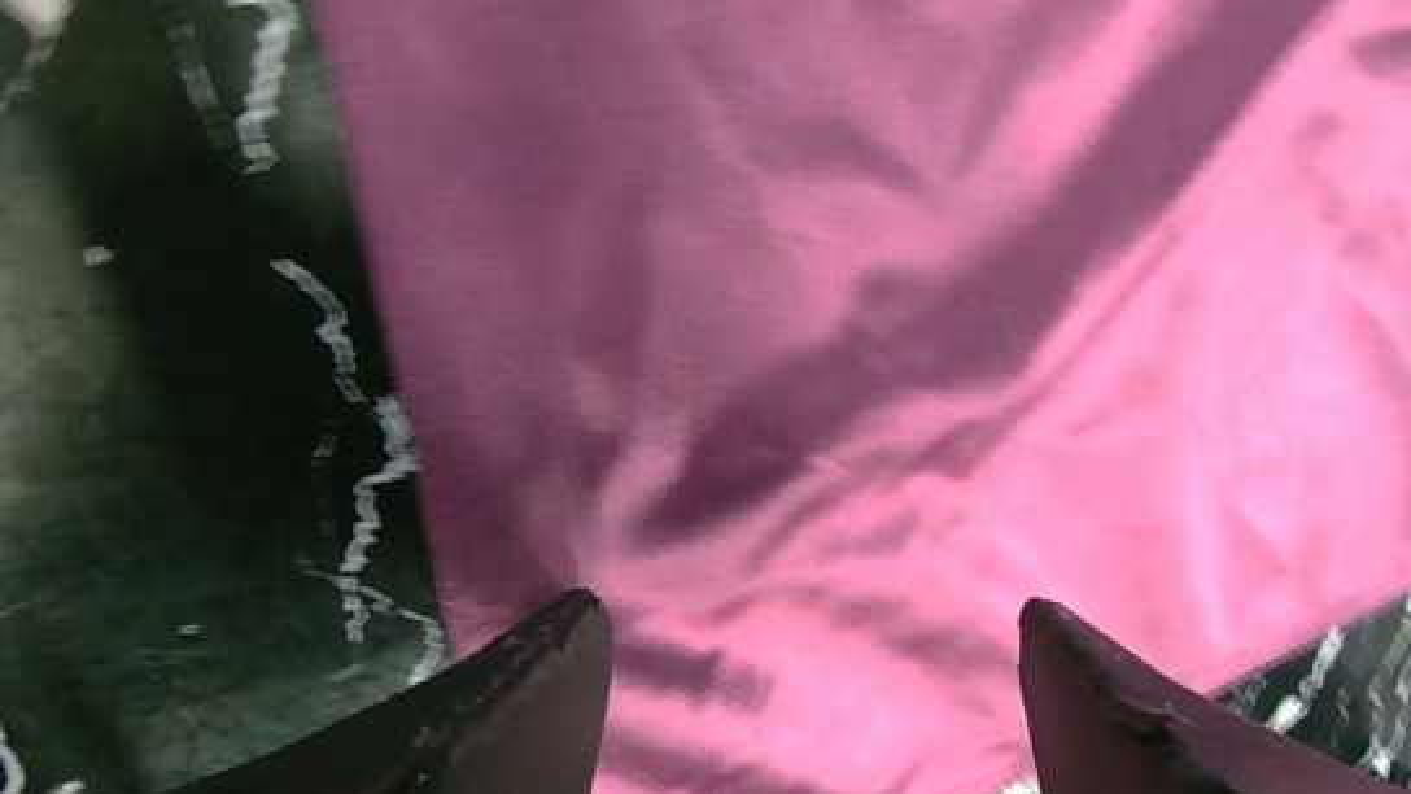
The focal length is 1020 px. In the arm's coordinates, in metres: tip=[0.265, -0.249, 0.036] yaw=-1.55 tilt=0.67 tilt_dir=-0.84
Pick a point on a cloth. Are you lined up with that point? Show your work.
Cloth: at (890, 250)
Where the gripper would land if lowered straight down: (741, 543)
Error right in the picture ≈ 0.027 m
Error up in the picture ≈ 0.046 m
Picture right, in the arm's axes = (cos(yaw), sin(yaw)) = (cos(-1.55), sin(-1.55)) = (0.021, -1.000)
Picture up, in the arm's axes = (-sin(yaw), cos(yaw)) = (1.000, 0.021)
Move = error right × picture right + error up × picture up = 0.027 × (0.021, -1.000) + 0.046 × (1.000, 0.021) = (0.047, -0.026) m
Goal = tip + move = (0.265, -0.249) + (0.047, -0.026) = (0.312, -0.275) m
Distance to move = √(0.047² + (-0.026)²) = 0.054 m
Lined up (within 0.02 m)? 0.054 ≥ 0.02, so no
